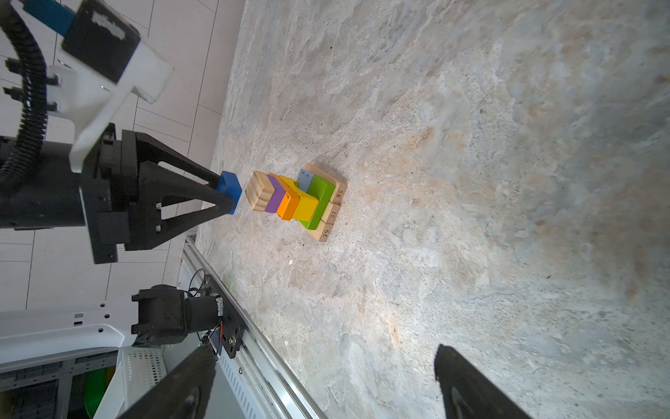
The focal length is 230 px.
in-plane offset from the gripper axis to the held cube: left: 89 millimetres and up: 14 millimetres
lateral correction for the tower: left
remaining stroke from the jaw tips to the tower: 183 millimetres
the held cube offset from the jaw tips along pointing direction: 164 millimetres
